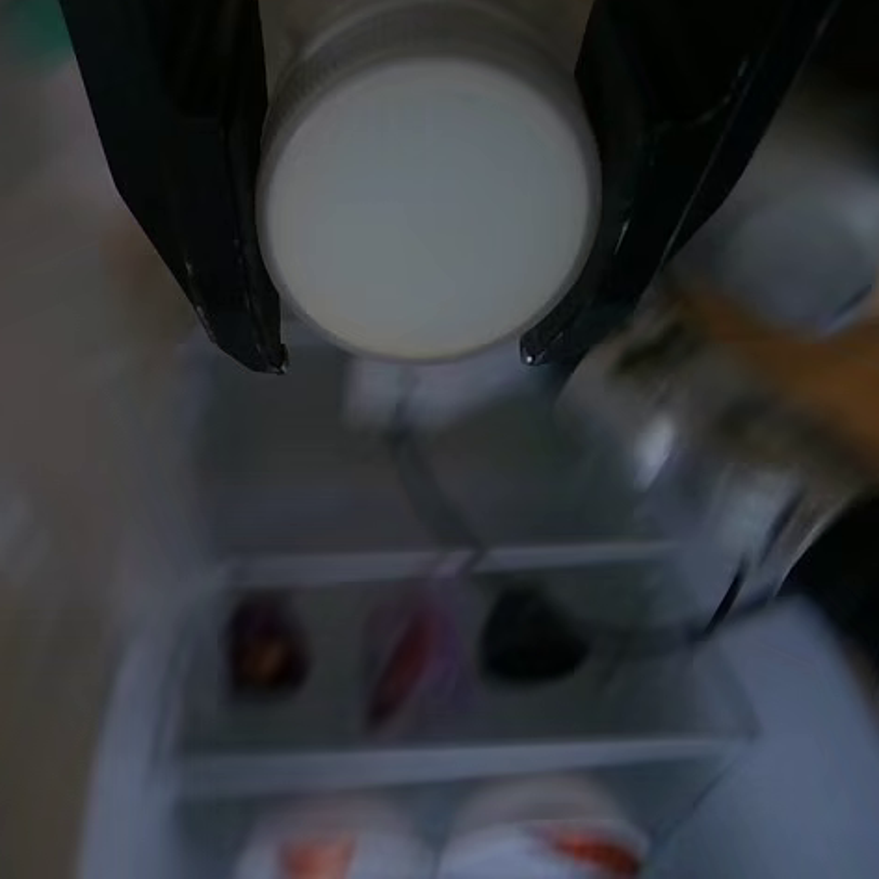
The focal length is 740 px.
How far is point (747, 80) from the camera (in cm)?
6.3
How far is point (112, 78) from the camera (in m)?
0.064
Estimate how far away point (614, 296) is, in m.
0.084
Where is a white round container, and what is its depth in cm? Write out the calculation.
Position in the image: (430, 183)
Edge pixels: (261, 176), (599, 176)
Apparent size = 599 − 261 = 338 px
Physical size ≈ 3.3 cm
Distance = focal length × physical size / apparent size = 740 × 3.3 / 338 = 7.2 cm
